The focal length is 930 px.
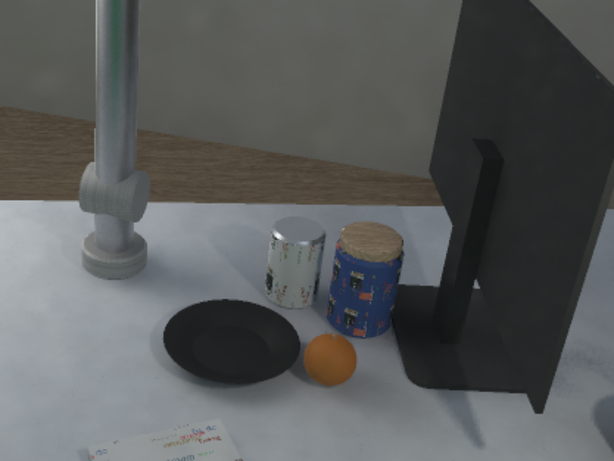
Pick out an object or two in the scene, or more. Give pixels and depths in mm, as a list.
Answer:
- jar (364, 279): 1188 mm

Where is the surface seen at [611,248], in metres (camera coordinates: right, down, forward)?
(0.483, 0.028, 1.531)

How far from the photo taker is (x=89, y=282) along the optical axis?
1.278 metres

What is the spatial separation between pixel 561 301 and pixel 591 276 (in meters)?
0.553

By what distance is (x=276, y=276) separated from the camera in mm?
1258

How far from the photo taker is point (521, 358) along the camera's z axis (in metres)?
1.021

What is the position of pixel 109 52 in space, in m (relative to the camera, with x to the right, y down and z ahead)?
(-0.247, -0.224, 1.140)

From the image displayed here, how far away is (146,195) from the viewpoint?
4.213 feet

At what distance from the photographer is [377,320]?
48.23 inches

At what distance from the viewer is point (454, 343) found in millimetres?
1238

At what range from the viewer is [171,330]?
3.860 ft

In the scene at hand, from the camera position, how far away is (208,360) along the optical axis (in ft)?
3.793
